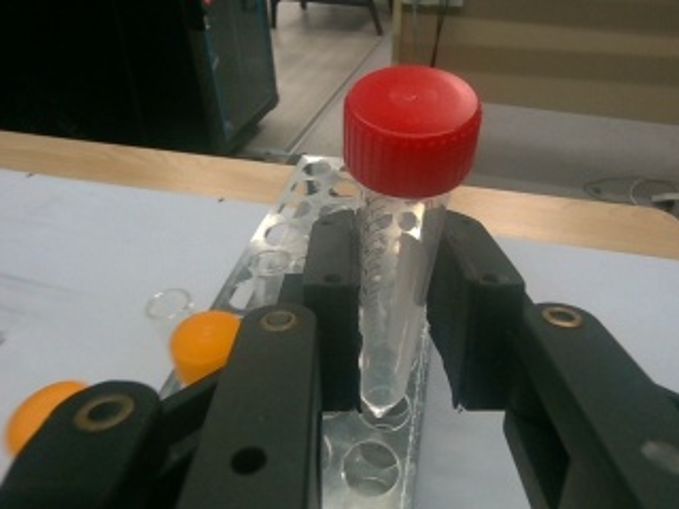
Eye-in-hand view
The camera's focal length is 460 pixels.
To grasp the red cap, what opening width is needed in millimeters?
18

what is distance of the red cap to the camera
Use millimeters.
63

